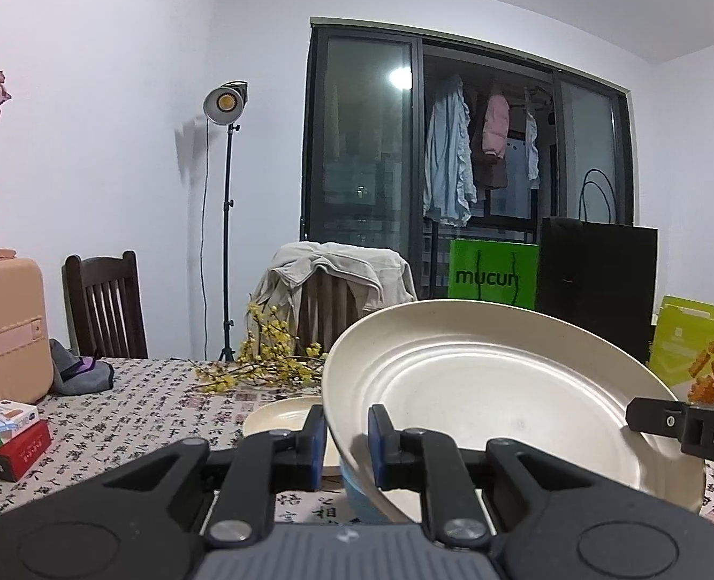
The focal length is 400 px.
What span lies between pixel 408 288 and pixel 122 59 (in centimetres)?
139.8

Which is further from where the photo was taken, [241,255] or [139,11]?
[241,255]

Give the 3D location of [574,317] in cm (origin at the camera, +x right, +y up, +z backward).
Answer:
(45.4, -5.1, -74.8)

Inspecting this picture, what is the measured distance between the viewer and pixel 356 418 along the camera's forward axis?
0.17 meters

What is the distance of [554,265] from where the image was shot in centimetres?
75.3

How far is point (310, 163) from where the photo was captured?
224.6 cm

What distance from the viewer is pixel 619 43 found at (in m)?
2.30

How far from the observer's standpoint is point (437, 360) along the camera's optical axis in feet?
0.72

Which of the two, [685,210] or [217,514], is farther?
[685,210]

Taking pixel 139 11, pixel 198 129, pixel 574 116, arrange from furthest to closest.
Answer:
pixel 574 116, pixel 198 129, pixel 139 11

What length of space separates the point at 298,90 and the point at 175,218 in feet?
3.34

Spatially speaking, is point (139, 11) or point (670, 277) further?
point (670, 277)

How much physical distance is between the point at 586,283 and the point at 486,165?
2.72 metres

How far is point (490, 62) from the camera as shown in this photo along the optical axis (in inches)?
97.36

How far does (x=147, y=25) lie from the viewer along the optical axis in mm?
1176

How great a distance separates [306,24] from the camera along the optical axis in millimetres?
2074

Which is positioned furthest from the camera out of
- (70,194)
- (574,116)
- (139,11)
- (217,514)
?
(574,116)

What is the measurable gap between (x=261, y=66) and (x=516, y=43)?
5.669ft

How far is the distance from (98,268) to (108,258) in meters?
0.10

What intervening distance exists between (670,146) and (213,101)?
135.34 inches

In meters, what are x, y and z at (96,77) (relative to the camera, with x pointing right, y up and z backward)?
(-0.793, 0.674, -0.910)

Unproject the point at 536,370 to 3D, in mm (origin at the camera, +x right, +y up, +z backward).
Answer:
(109, -48, -222)

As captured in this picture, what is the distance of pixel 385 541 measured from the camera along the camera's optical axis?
0.06 metres
